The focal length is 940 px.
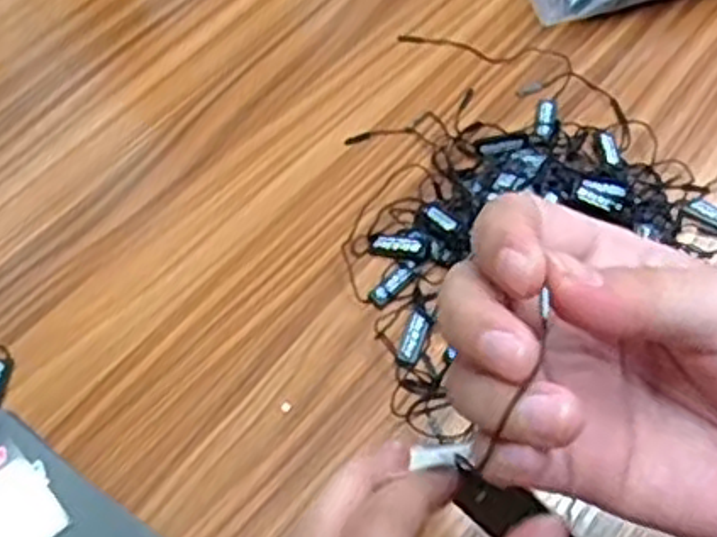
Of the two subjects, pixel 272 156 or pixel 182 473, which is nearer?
pixel 182 473

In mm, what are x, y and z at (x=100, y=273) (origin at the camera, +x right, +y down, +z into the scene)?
(-124, 2, 461)

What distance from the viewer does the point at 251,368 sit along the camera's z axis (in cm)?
42.4

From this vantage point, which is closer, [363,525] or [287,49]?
[363,525]

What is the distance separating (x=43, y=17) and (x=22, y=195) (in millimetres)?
127

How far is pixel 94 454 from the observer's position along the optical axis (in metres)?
0.41

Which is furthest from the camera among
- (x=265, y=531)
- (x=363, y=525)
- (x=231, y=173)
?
(x=231, y=173)

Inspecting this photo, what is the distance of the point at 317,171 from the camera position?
47.7 centimetres

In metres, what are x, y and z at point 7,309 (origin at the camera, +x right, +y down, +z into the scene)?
(-0.166, 0.019, 0.457)

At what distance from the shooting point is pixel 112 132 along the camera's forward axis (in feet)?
1.67

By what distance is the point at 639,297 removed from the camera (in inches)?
8.26

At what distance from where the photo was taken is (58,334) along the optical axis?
0.45m

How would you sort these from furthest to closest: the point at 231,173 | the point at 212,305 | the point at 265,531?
1. the point at 231,173
2. the point at 212,305
3. the point at 265,531

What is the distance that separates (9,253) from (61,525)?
0.16 m

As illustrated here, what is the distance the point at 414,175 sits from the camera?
0.46 metres

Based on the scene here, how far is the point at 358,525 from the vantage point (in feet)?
0.76

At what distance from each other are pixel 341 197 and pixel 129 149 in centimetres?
12.1

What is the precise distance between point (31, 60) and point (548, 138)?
295 millimetres

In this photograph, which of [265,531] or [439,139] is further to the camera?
[439,139]

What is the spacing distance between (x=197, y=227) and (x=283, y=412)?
0.11m

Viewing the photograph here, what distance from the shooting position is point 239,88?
20.40 inches

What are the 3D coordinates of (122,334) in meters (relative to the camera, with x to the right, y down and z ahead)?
(-0.107, 0.030, 0.439)
